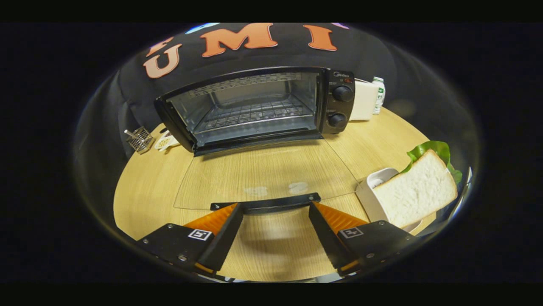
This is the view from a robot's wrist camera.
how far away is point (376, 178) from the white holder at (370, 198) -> ~6.0 centimeters
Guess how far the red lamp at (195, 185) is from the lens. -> I don't see the red lamp anywhere in the frame.
